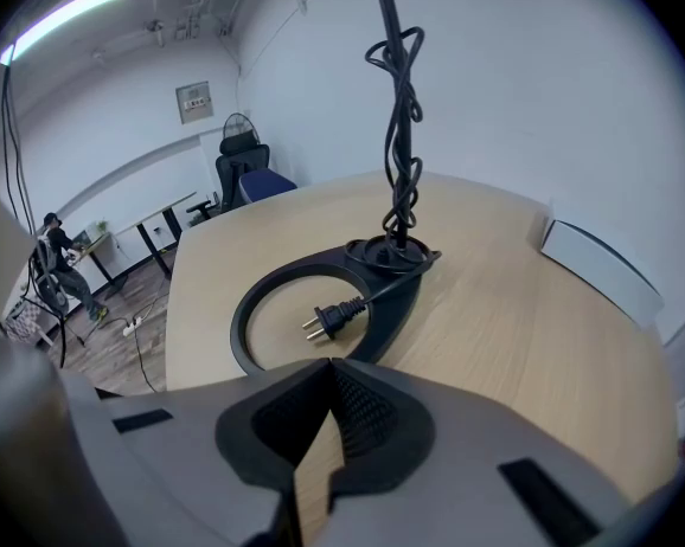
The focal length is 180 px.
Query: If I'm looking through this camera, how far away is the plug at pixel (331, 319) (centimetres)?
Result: About 14 centimetres
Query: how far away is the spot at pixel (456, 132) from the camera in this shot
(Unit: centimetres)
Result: About 56 centimetres
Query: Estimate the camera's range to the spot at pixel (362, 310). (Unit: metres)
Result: About 0.15 metres
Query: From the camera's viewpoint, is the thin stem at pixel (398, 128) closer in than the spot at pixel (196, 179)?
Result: Yes
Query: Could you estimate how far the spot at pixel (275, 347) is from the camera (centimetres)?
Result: About 14 centimetres
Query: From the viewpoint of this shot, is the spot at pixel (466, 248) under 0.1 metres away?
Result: No
